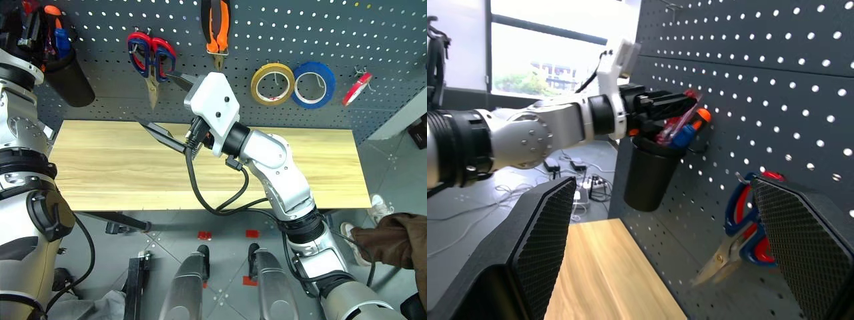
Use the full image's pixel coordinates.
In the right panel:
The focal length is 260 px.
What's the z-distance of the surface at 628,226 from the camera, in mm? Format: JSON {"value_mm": 644}
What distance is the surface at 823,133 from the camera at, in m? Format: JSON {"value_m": 0.233}
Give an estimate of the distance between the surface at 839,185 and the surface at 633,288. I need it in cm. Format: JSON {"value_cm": 37.6}
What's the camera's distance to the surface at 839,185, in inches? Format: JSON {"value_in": 8.9}
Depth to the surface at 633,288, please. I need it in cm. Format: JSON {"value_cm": 47.8}
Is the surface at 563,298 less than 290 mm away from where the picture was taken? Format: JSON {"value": false}
